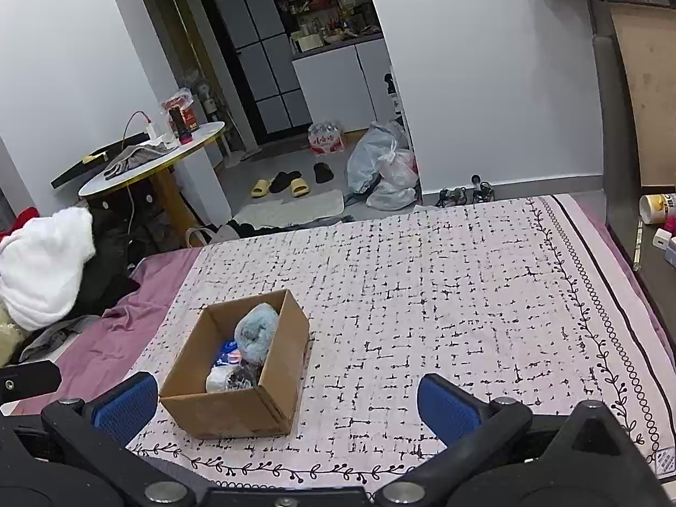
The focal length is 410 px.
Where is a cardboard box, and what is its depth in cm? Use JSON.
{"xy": [263, 411], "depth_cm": 45.0}
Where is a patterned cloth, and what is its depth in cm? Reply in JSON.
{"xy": [511, 298], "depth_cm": 54.9}
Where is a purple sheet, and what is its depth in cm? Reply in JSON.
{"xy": [106, 350], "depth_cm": 81.3}
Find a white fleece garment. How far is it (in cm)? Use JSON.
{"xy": [40, 261], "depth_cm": 90.9}
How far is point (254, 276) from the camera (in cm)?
86.3
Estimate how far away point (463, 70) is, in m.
1.349
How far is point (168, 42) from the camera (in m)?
2.910
